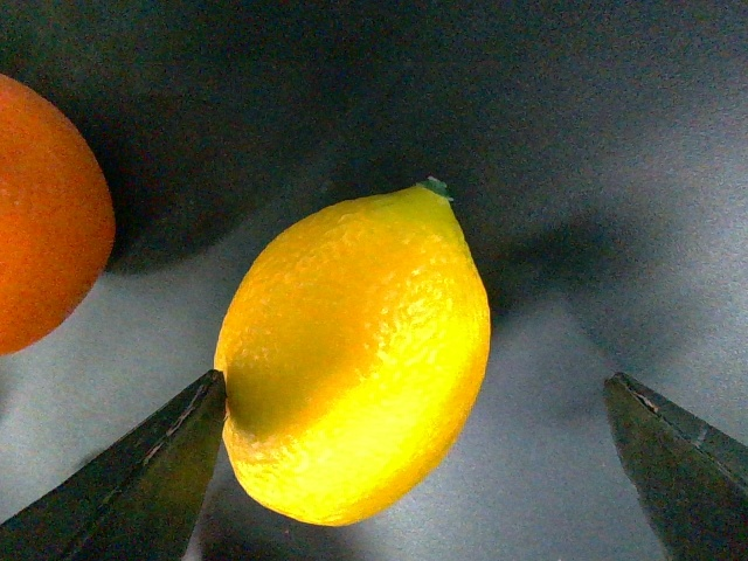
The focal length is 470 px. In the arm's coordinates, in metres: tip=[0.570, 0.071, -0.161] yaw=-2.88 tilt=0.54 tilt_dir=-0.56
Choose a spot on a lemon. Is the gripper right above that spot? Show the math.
Lemon: pixel (357, 350)
Going straight down, the gripper lands at: (410, 390)
Offset right in the image ≈ -0.006 m
Offset up in the image ≈ 0.012 m
Image right, in the arm's axes = (cos(yaw), sin(yaw)) = (cos(-2.88), sin(-2.88)) = (-0.966, -0.259)
Image up, in the arm's axes = (-sin(yaw), cos(yaw)) = (0.259, -0.966)
Move = offset right × image right + offset up × image up = -0.006 × (-0.966, -0.259) + 0.012 × (0.259, -0.966) = (0.009, -0.010) m
Target = tip + move = (0.570, 0.071) + (0.009, -0.010) = (0.579, 0.061) m
Length of the move = √(0.009² + (-0.010)²) = 0.013 m
Lined up (within 0.02 m)? 0.013 < 0.02, so yes
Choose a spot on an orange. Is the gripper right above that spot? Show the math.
Orange: pixel (47, 209)
Going straight down, the gripper lands at: (410, 390)
Offset right in the image ≈ -0.107 m
Offset up in the image ≈ 0.038 m
Image right, in the arm's axes = (cos(yaw), sin(yaw)) = (cos(-2.88), sin(-2.88)) = (-0.966, -0.259)
Image up, in the arm's axes = (-sin(yaw), cos(yaw)) = (0.259, -0.966)
Move = offset right × image right + offset up × image up = -0.107 × (-0.966, -0.259) + 0.038 × (0.259, -0.966) = (0.113, -0.009) m
Target = tip + move = (0.570, 0.071) + (0.113, -0.009) = (0.683, 0.062) m
Length of the move = √(0.113² + (-0.009)²) = 0.113 m
Lined up (within 0.02 m)? 0.113 ≥ 0.02, so no
